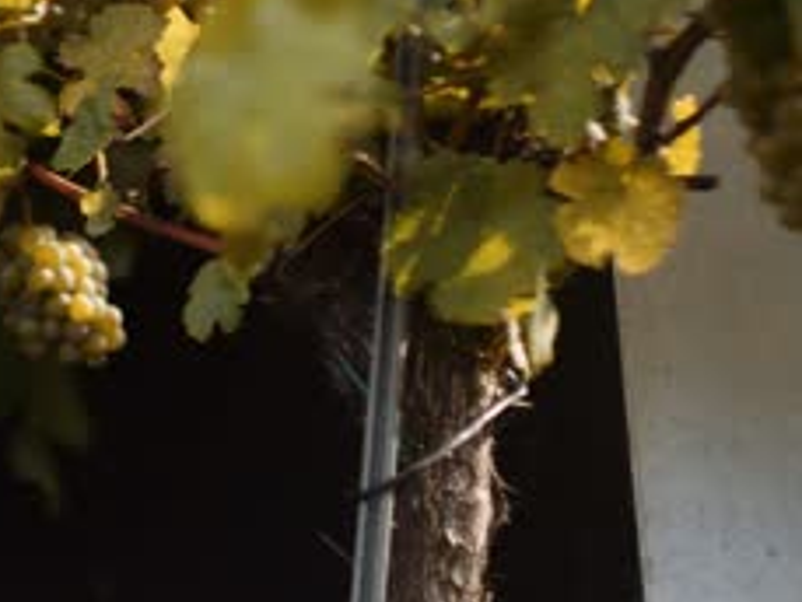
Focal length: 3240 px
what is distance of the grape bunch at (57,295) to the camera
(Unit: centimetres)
about 237.0 cm

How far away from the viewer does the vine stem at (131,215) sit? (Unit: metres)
about 2.373 m

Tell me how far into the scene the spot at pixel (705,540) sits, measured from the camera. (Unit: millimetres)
about 2733 mm

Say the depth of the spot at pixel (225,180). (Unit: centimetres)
about 133.2 cm

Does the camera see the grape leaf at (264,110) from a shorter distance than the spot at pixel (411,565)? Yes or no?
yes

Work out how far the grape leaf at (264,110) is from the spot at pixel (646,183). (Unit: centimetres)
about 73.4 cm

